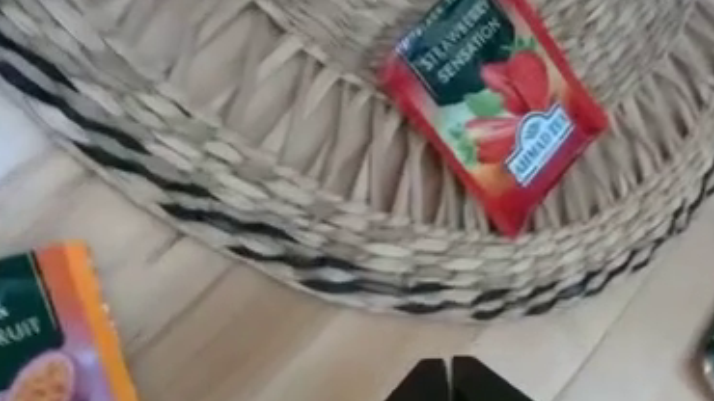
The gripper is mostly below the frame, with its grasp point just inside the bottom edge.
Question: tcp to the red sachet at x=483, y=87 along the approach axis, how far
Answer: 4.8 in.

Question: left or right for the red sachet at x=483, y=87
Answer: Right.

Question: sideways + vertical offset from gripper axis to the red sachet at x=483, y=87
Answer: 0.7 in to the right and 1.8 in up.

